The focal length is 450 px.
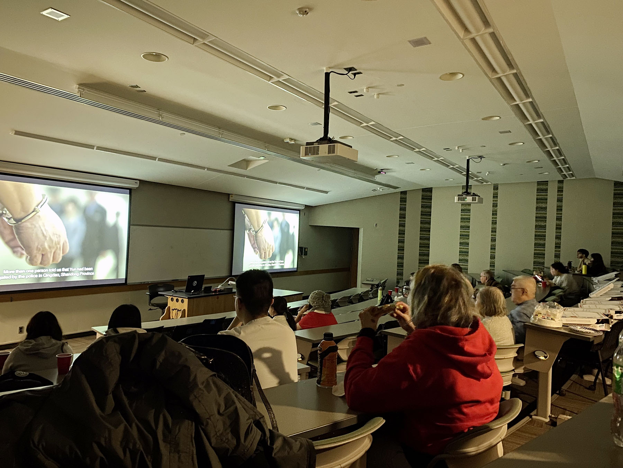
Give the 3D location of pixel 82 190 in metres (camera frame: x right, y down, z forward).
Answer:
(-4.19, -0.79, 8.23)

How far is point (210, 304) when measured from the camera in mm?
8695

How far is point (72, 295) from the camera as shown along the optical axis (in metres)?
8.24

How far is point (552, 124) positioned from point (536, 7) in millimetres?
3556

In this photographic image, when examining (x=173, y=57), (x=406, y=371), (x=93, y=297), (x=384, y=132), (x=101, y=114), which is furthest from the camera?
(x=93, y=297)

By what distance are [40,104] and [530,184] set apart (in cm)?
1112

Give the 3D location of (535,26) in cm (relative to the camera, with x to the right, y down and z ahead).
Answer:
(172, -158, 345)

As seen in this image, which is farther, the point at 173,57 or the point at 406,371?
the point at 173,57

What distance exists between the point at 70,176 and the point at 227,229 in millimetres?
4169

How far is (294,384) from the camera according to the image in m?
2.36

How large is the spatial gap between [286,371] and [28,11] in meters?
3.14

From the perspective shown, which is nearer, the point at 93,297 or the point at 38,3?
the point at 38,3

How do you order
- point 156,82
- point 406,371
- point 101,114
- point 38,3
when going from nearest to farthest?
point 406,371, point 38,3, point 156,82, point 101,114

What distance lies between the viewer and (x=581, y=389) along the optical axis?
17.7 ft

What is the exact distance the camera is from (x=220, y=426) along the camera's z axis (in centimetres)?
101

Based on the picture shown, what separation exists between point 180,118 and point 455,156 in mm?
5177

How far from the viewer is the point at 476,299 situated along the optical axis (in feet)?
14.0

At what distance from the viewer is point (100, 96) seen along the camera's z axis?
198 inches

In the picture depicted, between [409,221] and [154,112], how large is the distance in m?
9.31

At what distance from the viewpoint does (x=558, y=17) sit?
323cm

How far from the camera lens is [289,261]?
1348 centimetres

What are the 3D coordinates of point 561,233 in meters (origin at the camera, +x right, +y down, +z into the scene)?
(6.34, 0.00, 11.41)

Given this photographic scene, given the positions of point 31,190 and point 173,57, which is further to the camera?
point 31,190
